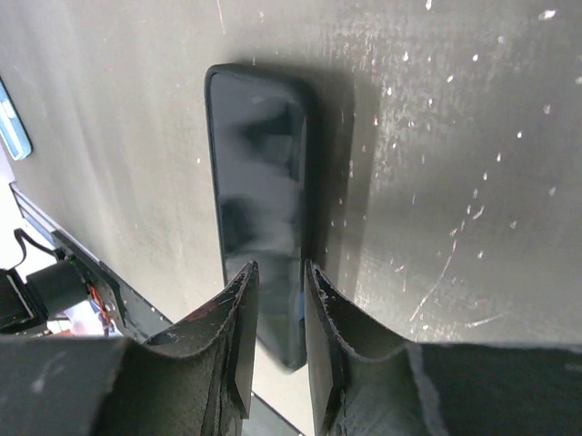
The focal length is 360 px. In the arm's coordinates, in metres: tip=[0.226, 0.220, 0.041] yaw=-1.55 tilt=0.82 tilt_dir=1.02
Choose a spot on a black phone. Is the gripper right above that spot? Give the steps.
Black phone: pixel (261, 113)
Going straight down, the gripper lands at: (317, 246)
Gap right in the image ≈ -0.026 m
Gap up in the image ≈ 0.058 m
Image right, in the arm's axes = (cos(yaw), sin(yaw)) = (cos(-1.55), sin(-1.55)) = (0.021, -1.000)
Image up, in the arm's axes = (-sin(yaw), cos(yaw)) = (1.000, 0.021)
Move = gap right × image right + gap up × image up = -0.026 × (0.021, -1.000) + 0.058 × (1.000, 0.021) = (0.057, 0.027) m
Target = tip + move = (0.226, 0.220) + (0.057, 0.027) = (0.283, 0.247) m
Length of the move = √(0.057² + 0.027²) = 0.063 m
Lined up (within 0.02 m)? 0.063 ≥ 0.02, so no
